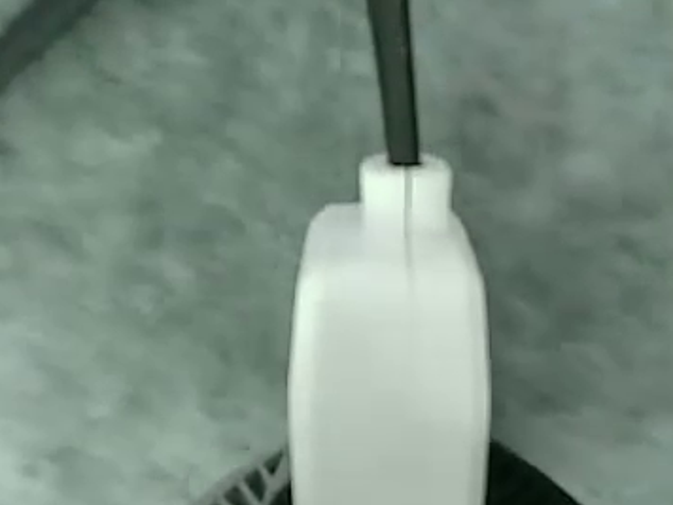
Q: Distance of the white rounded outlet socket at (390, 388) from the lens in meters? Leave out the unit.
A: 0.09
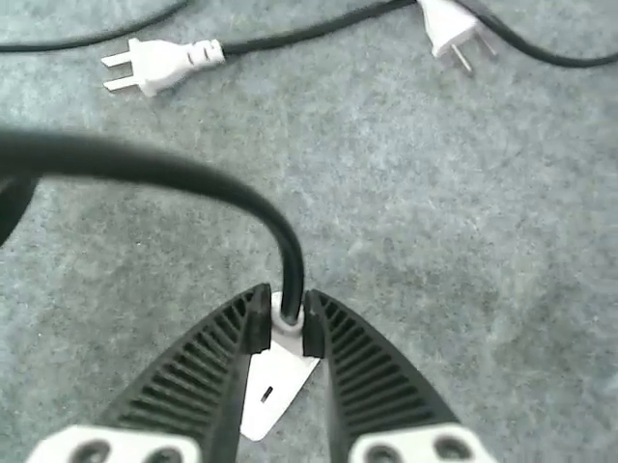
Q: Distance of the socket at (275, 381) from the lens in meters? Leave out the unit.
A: 0.17
